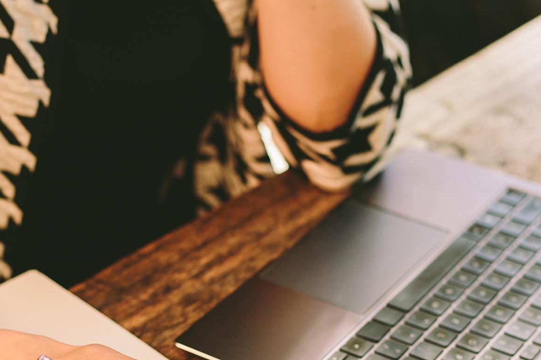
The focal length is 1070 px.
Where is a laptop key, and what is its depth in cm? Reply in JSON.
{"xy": [431, 275], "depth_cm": 75.3}
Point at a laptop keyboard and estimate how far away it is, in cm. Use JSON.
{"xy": [476, 315], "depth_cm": 71.4}
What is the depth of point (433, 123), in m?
0.97
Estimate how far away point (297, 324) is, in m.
0.71
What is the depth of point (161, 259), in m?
0.79
